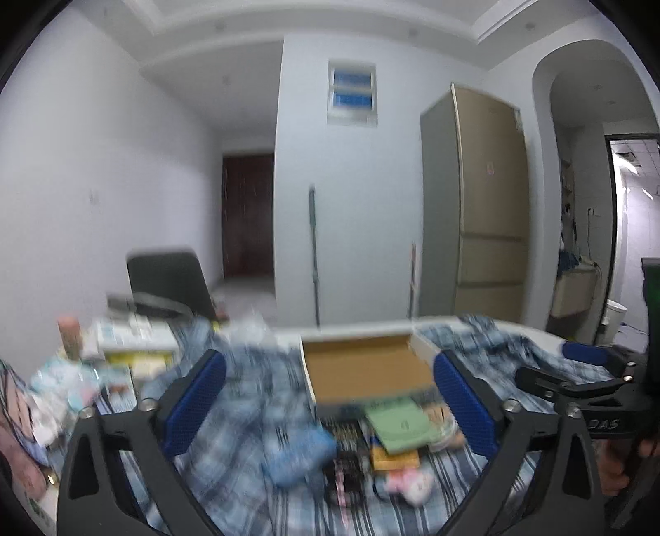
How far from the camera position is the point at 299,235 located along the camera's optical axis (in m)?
1.504

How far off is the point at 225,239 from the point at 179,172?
1.727m

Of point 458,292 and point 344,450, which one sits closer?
point 344,450

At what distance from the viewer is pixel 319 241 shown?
1.523m

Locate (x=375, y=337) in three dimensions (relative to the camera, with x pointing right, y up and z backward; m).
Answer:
(0.091, -0.118, -0.493)

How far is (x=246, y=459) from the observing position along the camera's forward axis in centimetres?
21.6

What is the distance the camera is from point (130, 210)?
1.528 metres

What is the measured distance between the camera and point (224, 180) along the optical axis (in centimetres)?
376.0

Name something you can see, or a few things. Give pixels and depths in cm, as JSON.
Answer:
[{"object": "cardboard box", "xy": [366, 366], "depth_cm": 44.3}]

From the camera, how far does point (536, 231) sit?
127.3cm

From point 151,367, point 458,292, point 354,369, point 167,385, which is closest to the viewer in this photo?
point 167,385

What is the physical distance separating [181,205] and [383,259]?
7.705 ft

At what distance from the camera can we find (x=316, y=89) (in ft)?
4.287

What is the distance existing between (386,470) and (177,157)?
121.45 inches

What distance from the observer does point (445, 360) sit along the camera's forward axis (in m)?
0.099

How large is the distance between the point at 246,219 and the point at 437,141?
132.45 inches

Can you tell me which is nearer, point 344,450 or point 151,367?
point 344,450

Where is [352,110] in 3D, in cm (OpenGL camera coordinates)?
(14.4, 107.1, -136.1)
